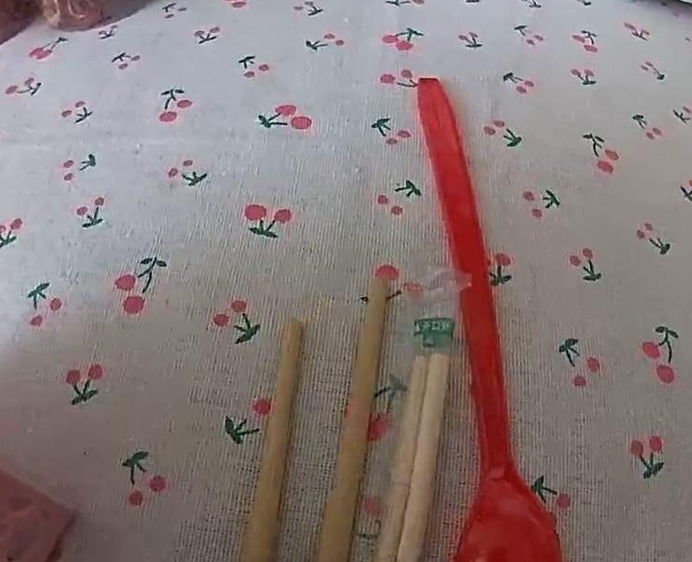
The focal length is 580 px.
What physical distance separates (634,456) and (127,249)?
0.151 m

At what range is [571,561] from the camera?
0.384 feet

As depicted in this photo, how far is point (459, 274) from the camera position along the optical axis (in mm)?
158

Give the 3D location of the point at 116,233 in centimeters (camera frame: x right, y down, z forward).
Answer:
(-6.7, -1.7, 16.4)

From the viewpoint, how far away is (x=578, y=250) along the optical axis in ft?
0.545

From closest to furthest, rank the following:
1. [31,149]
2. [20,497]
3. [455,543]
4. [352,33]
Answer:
[20,497]
[455,543]
[31,149]
[352,33]

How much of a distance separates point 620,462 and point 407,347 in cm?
6.3

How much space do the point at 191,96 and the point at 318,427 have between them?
130 millimetres

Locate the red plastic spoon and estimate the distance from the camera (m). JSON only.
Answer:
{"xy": [489, 495], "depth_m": 0.122}

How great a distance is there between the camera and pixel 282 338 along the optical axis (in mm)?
146

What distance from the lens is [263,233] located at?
164 mm

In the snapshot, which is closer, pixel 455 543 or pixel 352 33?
pixel 455 543

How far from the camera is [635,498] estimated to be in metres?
0.126

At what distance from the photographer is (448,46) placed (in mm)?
218

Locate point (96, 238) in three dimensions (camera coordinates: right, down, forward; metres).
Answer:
(-0.074, -0.016, 0.163)

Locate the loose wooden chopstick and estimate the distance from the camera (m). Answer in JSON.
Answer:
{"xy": [274, 439], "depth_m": 0.129}

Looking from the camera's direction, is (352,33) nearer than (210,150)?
No

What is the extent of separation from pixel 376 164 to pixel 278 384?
0.080 meters

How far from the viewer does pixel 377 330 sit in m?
0.148
